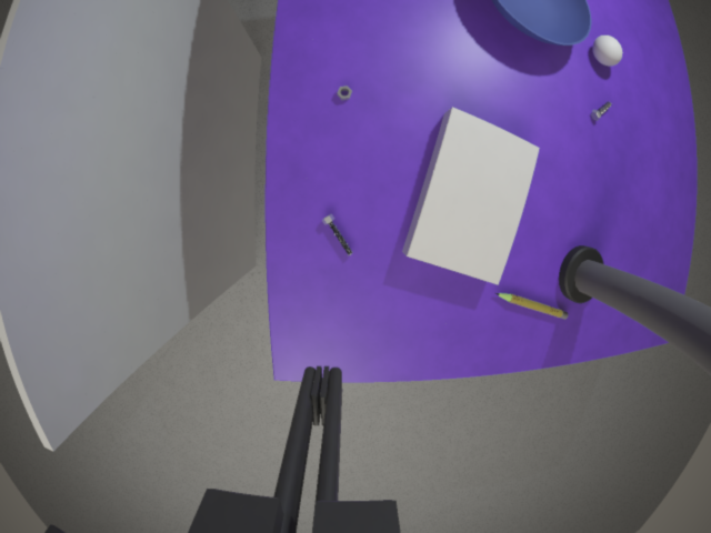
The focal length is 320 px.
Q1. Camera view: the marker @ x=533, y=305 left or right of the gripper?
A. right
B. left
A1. A. right

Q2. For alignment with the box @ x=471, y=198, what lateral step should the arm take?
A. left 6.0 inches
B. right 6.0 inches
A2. B. right 6.0 inches

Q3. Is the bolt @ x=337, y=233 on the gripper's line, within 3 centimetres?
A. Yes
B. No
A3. A. Yes

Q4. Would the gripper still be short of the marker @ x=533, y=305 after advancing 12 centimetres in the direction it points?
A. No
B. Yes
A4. B. Yes

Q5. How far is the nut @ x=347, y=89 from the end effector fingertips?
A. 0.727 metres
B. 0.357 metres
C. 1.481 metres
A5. B. 0.357 metres

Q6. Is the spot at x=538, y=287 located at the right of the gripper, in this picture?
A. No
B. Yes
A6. B. Yes

